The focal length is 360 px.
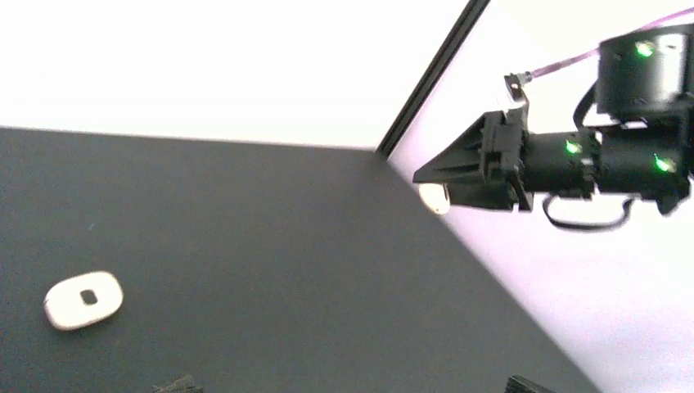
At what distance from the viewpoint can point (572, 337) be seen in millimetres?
682

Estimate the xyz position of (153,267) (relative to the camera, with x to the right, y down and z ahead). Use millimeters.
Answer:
(-216, 75, 389)

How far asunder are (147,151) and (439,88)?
0.652 m

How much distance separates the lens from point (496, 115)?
0.327 m

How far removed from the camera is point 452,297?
23.65 inches

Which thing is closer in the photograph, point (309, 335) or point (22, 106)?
point (309, 335)

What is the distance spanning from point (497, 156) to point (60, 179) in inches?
19.11

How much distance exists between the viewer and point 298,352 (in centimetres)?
39.5

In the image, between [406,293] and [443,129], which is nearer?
[406,293]

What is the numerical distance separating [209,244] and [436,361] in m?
0.339

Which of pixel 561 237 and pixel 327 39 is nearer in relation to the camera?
pixel 327 39

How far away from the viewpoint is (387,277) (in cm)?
56.3

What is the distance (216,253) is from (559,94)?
0.672m

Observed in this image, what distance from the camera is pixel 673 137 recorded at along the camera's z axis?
0.852 ft

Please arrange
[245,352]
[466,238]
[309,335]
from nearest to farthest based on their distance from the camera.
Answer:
1. [245,352]
2. [309,335]
3. [466,238]

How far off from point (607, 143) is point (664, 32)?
0.081 m

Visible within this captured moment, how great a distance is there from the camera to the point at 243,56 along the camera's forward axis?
57.4 cm

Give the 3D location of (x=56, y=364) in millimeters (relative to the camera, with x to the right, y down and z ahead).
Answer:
(-238, 134, 286)

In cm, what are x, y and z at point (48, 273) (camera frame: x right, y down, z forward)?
(-28.6, 7.1, 33.4)

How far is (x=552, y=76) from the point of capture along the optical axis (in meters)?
0.684

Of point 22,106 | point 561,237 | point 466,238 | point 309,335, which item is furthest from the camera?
point 466,238

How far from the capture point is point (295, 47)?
61.3cm

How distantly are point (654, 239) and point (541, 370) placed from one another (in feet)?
0.951
